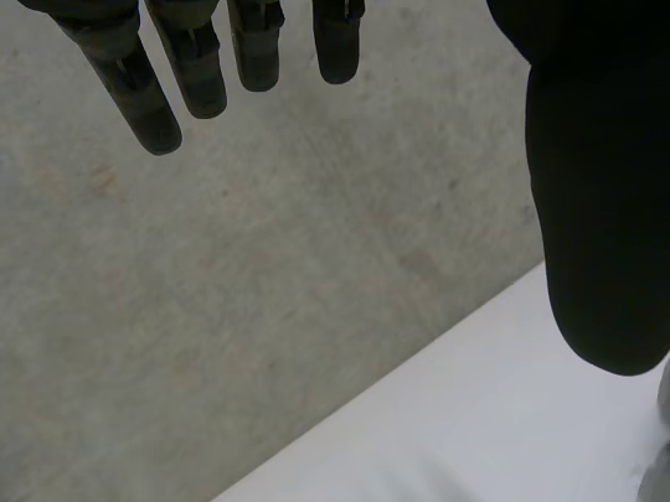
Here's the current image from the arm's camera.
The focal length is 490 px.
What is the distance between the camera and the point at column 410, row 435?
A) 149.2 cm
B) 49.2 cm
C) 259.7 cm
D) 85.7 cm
B
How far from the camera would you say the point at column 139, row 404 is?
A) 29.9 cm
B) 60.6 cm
B
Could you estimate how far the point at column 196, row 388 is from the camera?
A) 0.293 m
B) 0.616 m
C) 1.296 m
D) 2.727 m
B
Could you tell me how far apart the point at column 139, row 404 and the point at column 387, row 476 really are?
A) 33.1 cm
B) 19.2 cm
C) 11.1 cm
A
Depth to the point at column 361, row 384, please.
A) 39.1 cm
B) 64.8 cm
B
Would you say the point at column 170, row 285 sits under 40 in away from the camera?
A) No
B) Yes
B
